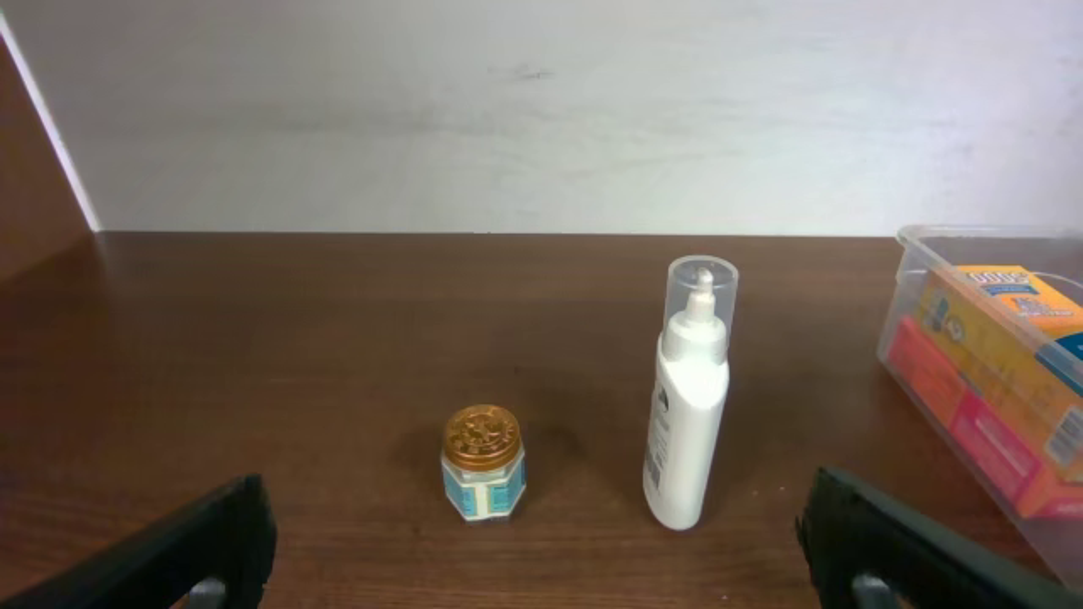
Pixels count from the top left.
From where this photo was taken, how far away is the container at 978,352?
I'd estimate 0.314 m.
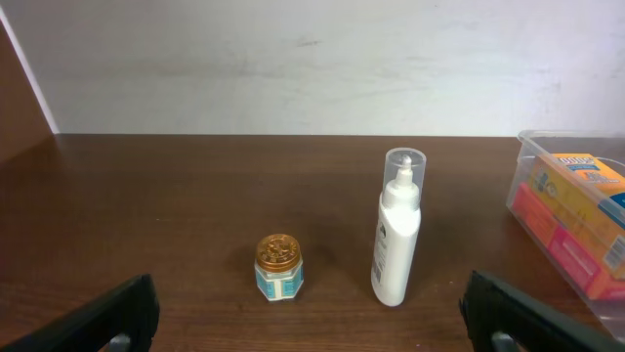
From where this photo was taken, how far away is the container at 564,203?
I'd estimate 0.314 m.
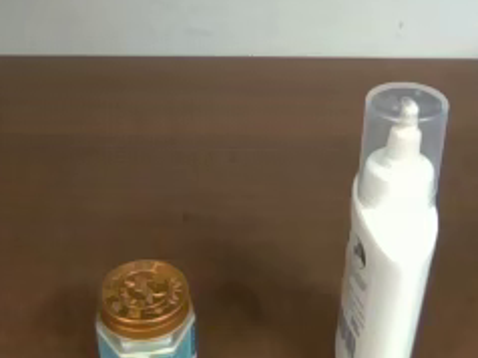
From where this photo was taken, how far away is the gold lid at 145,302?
I'd estimate 0.274 m.
